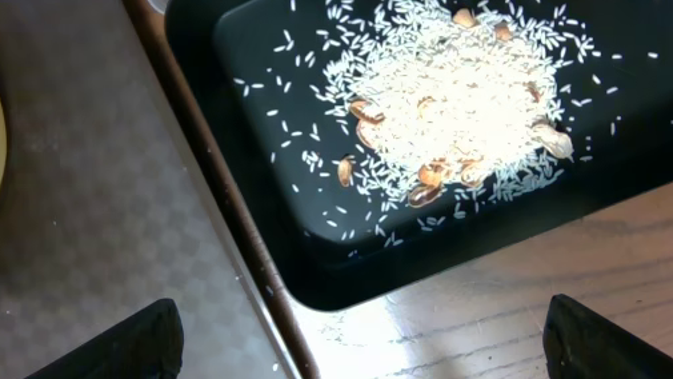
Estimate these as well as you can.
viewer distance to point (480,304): 27.5 cm
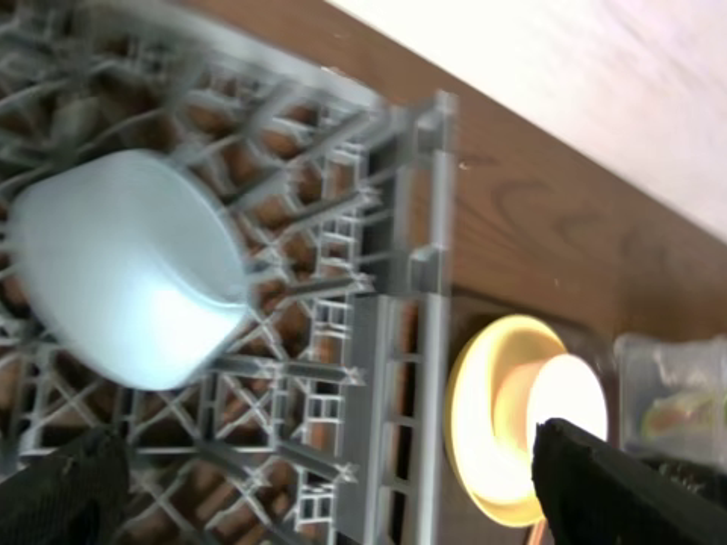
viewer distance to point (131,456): 27.5 cm
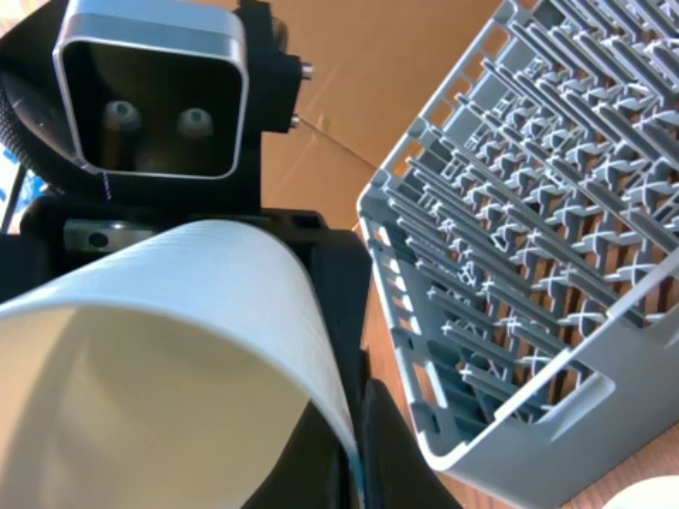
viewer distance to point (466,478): 31.8 cm
